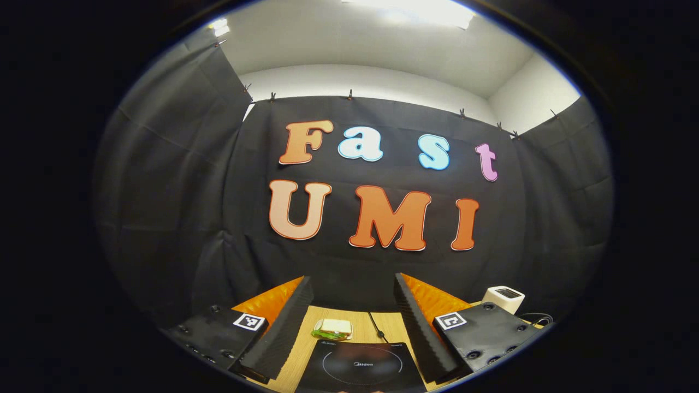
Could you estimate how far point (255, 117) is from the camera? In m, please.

0.91

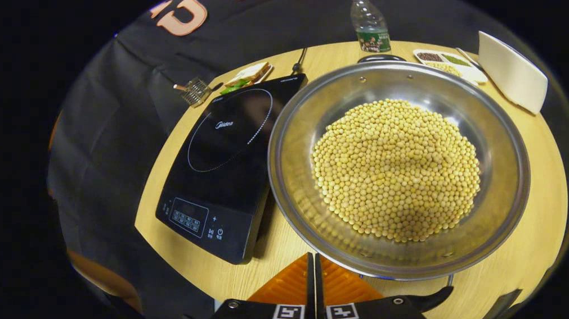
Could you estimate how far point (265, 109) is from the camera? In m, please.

0.25

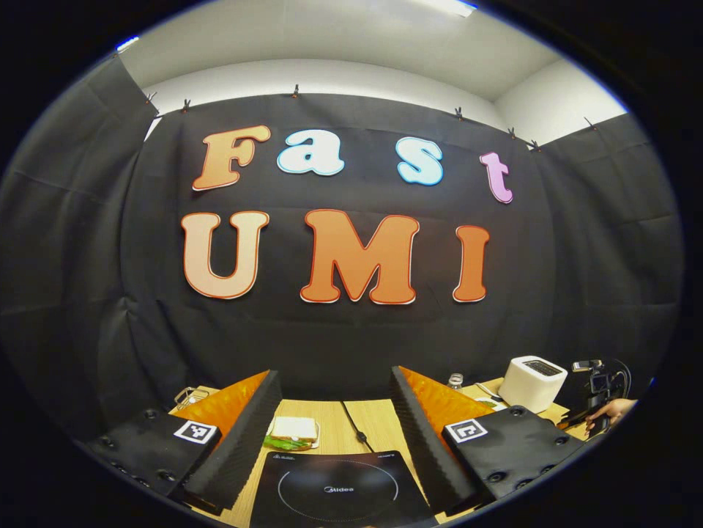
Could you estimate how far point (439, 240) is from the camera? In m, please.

0.73

